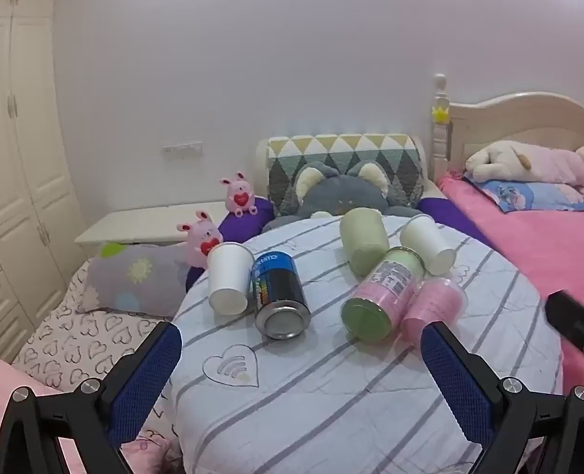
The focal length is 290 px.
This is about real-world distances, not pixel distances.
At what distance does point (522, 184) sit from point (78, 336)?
1.97 meters

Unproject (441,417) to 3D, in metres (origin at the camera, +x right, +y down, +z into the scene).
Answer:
(0.142, 0.172, 0.211)

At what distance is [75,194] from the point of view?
159.2 centimetres

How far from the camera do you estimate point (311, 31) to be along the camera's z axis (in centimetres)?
106.7

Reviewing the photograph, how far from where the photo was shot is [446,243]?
1.317 ft

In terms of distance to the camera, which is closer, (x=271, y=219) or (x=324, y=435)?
(x=324, y=435)

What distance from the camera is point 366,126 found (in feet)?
4.12

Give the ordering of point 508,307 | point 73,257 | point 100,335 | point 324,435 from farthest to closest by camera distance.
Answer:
point 73,257, point 100,335, point 508,307, point 324,435

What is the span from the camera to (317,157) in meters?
1.18

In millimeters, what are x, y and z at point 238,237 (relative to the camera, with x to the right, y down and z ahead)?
(-171, 2, 922)

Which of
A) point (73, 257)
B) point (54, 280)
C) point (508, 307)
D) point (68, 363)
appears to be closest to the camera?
point (508, 307)

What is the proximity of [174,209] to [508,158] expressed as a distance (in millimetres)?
1706

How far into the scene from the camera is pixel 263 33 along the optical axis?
3.574ft

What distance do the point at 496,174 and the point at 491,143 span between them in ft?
0.91

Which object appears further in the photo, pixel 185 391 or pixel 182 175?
pixel 182 175

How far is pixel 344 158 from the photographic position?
1.17 m

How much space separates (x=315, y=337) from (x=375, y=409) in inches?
4.74

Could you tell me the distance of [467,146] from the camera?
118.7cm

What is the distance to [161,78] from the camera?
4.015ft

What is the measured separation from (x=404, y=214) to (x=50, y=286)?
1.98m

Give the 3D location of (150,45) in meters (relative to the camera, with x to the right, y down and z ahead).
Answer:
(-0.742, -0.994, 1.136)

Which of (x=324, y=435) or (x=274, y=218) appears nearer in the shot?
(x=324, y=435)

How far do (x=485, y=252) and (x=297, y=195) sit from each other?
2.550 feet
